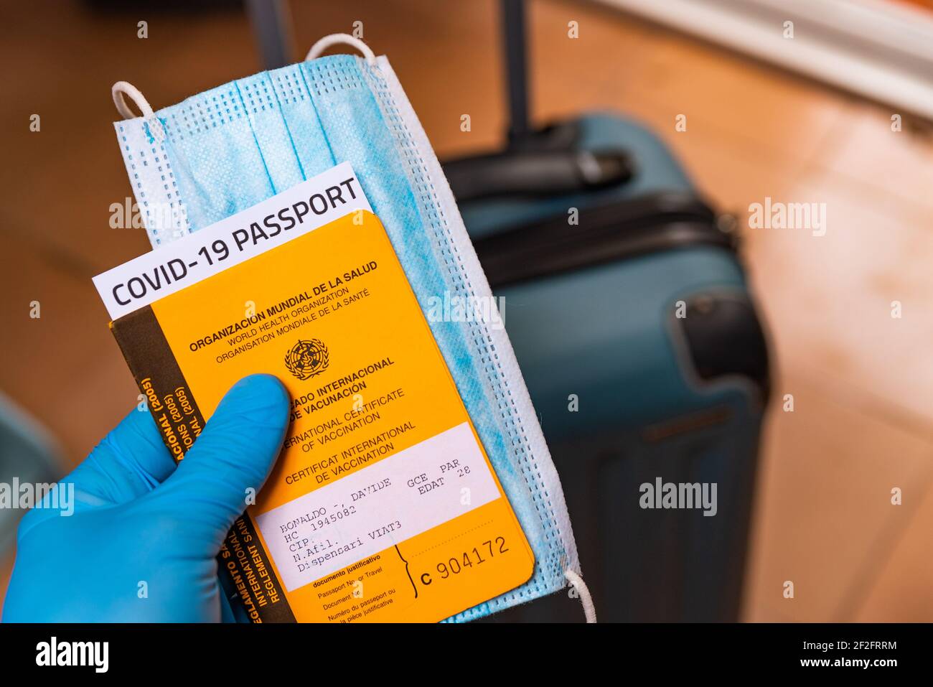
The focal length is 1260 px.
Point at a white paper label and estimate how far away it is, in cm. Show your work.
Pixel: (232, 241)
Edge pixels: (103, 298), (357, 183)
Size in the image = sqrt((357 - 103)^2 + (298 - 183)^2) = 279 px
Real size ≈ 8.6 cm
Distance = focal length * real size / size in the image = 1260 * 8.6 / 279 = 38.8 cm
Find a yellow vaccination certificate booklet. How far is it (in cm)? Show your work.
Pixel: (349, 431)
Edge pixels: (211, 232), (450, 613)
Size in the image = sqrt((450 - 211)^2 + (613 - 232)^2) = 450 px
Real size ≈ 14.1 cm
Distance = focal length * real size / size in the image = 1260 * 14.1 / 450 = 39.5 cm
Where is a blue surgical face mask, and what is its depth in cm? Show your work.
Pixel: (413, 212)
Edge pixels: (230, 86), (590, 613)
Size in the image = sqrt((590 - 230)^2 + (613 - 86)^2) = 638 px
Real size ≈ 20.2 cm
Distance = focal length * real size / size in the image = 1260 * 20.2 / 638 = 39.9 cm
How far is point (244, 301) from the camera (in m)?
0.388
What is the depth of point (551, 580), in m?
0.415
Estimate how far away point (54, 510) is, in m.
0.425
